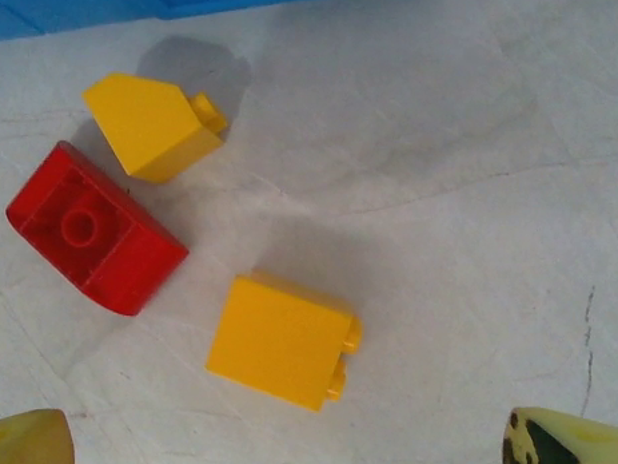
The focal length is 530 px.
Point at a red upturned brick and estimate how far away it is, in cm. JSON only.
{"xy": [98, 244], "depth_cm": 17.9}
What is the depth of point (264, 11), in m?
0.19
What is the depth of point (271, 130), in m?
0.19
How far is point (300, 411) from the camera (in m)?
0.19
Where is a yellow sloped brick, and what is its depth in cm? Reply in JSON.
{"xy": [152, 123], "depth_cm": 16.5}
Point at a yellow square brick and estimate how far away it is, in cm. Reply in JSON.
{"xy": [283, 342], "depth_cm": 16.1}
